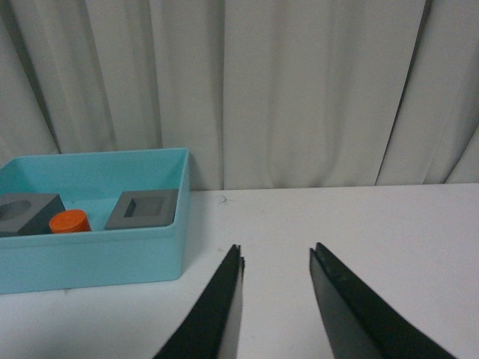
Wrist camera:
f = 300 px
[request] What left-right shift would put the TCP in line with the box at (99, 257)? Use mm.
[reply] left by 187
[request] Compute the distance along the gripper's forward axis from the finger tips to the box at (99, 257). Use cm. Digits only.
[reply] 20.1
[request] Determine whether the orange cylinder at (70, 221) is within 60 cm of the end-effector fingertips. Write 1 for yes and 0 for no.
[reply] 1
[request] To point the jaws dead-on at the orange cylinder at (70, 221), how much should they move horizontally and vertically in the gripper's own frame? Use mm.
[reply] left by 242, down by 180
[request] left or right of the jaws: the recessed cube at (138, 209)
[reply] left
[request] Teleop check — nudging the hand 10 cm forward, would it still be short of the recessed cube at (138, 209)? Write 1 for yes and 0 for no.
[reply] 1
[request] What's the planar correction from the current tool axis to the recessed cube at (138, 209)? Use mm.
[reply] left by 162, down by 189
